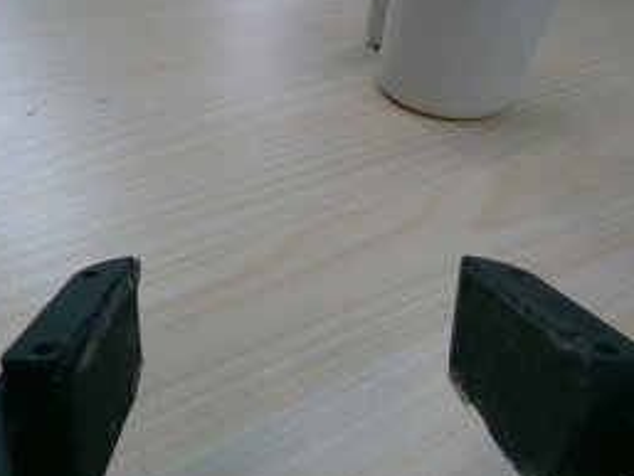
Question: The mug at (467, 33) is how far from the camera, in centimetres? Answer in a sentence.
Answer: The mug at (467, 33) lies at roughly 23.7 centimetres from the camera.

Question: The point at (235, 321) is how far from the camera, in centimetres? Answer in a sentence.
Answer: The point at (235, 321) lies at roughly 16.0 centimetres from the camera.

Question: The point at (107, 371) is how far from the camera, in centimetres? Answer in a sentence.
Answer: The point at (107, 371) lies at roughly 7.4 centimetres from the camera.

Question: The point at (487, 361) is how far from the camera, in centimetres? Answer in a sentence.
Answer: The point at (487, 361) lies at roughly 9.1 centimetres from the camera.

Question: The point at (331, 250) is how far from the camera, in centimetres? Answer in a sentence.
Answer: The point at (331, 250) lies at roughly 19.0 centimetres from the camera.

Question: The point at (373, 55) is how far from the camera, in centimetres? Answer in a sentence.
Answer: The point at (373, 55) lies at roughly 33.2 centimetres from the camera.

